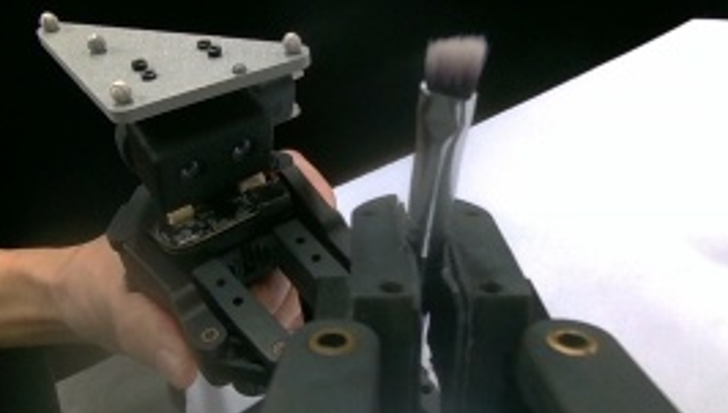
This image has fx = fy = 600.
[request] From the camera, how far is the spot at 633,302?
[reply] about 27.3 centimeters
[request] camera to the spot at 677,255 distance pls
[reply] about 28.8 centimeters
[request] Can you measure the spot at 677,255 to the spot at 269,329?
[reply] about 21.4 centimeters
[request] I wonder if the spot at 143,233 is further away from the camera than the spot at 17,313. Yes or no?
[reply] no
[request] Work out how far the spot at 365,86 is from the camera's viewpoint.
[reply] about 87.3 centimeters
